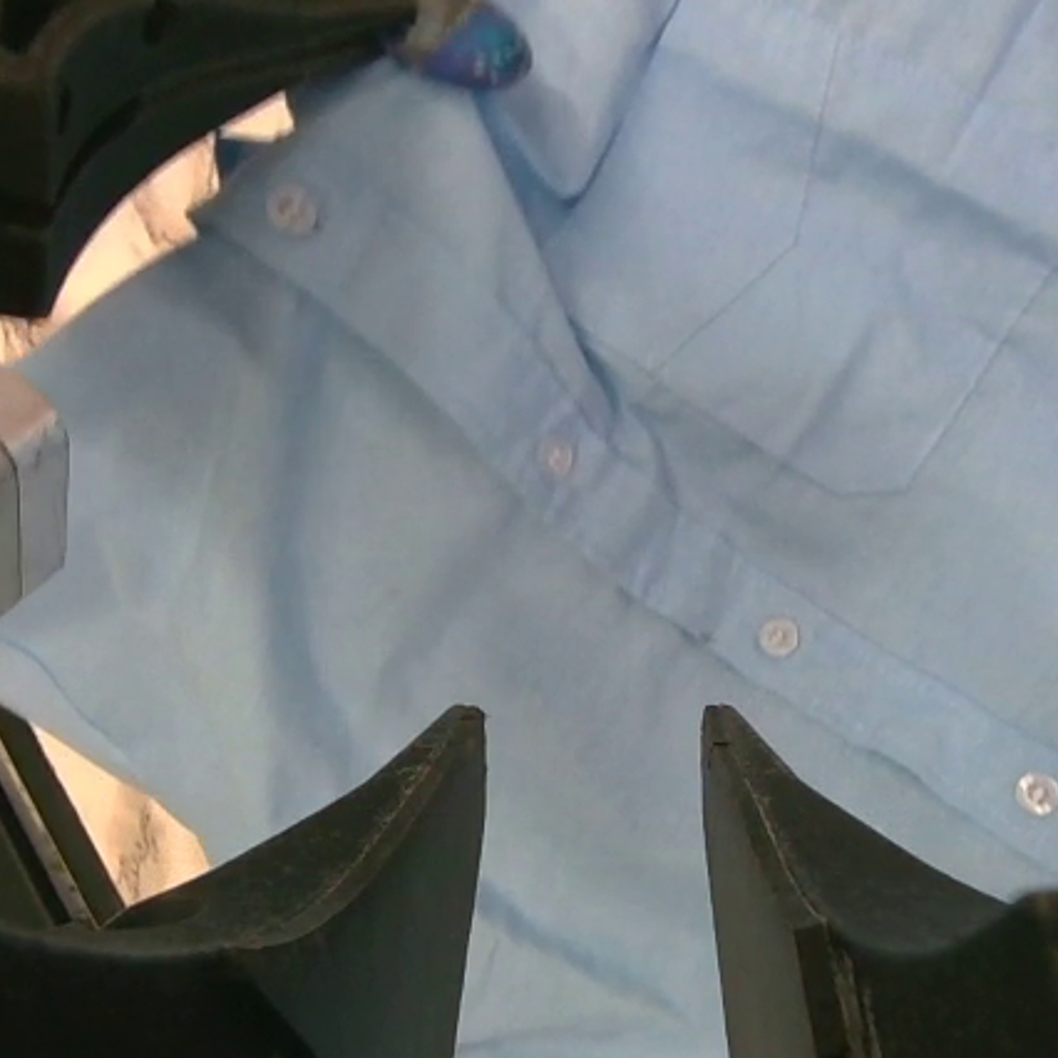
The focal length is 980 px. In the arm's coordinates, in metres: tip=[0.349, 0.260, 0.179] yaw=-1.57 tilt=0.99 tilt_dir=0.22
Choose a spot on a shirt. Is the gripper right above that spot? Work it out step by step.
Shirt: at (912, 378)
Spot straight below the gripper: (764, 704)
Offset right in the image ~ 0.045 m
Offset up in the image ~ 0.092 m
Image right, in the arm's axes = (cos(yaw), sin(yaw)) = (cos(-1.57), sin(-1.57)) = (0.001, -1.000)
Image up, in the arm's axes = (-sin(yaw), cos(yaw)) = (1.000, 0.001)
Move = offset right * image right + offset up * image up = 0.045 * (0.001, -1.000) + 0.092 * (1.000, 0.001) = (0.092, -0.045) m
New position = tip + move = (0.349, 0.260) + (0.092, -0.045) = (0.441, 0.215) m
Length of the move = sqrt(0.092**2 + (-0.045)**2) = 0.102 m
Lined up (within 0.02 m)? 0.102 >= 0.02, so no
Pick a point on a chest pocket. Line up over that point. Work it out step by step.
Chest pocket: at (781, 242)
Spot straight below the gripper: (764, 704)
Offset right in the image ~ 0.009 m
Offset up in the image ~ 0.135 m
Image right, in the arm's axes = (cos(yaw), sin(yaw)) = (cos(-1.57), sin(-1.57)) = (0.001, -1.000)
Image up, in the arm's axes = (-sin(yaw), cos(yaw)) = (1.000, 0.001)
Move = offset right * image right + offset up * image up = 0.009 * (0.001, -1.000) + 0.135 * (1.000, 0.001) = (0.135, -0.009) m
New position = tip + move = (0.349, 0.260) + (0.135, -0.009) = (0.484, 0.251) m
Length of the move = sqrt(0.135**2 + (-0.009)**2) = 0.135 m
Lined up before the move (within 0.02 m)? 0.135 >= 0.02, so no
